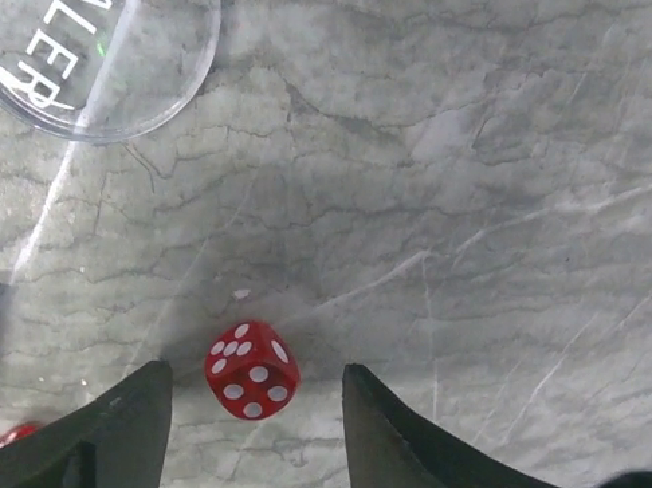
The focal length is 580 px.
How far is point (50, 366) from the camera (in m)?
0.148
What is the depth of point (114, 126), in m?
0.120
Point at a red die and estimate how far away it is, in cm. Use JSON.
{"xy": [247, 366], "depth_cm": 14.0}
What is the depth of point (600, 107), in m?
0.131
